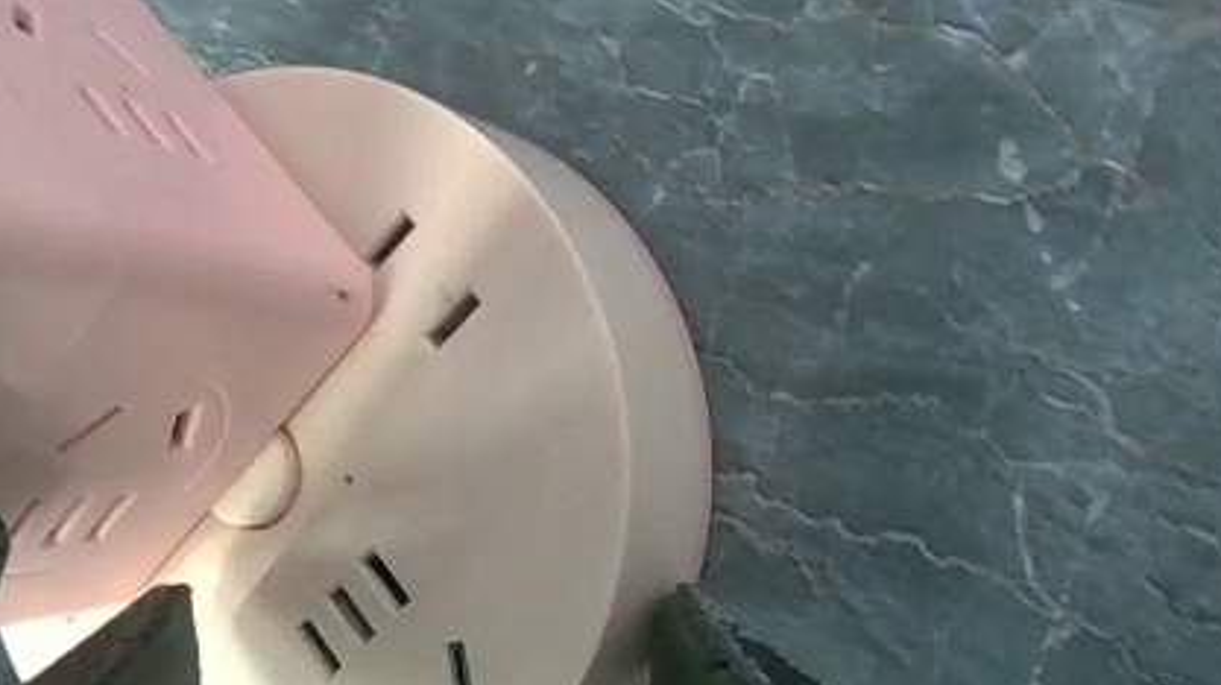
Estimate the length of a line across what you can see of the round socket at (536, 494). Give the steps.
True span ≈ 5.6 cm
Edge pixels: (248, 466), (709, 511)
Apparent span = √((709 − 248)² + (511 − 466)²) = 463 px
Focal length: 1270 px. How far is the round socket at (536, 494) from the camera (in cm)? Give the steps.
Depth = focal length × true span / apparent span = 1270 × 5.6 / 463 = 15.4 cm
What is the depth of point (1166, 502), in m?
0.13
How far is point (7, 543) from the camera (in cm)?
11.9
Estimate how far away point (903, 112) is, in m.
0.15
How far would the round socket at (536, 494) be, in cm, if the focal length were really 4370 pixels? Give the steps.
Depth = focal length × true span / apparent span = 4370 × 5.6 / 463 = 52.9 cm
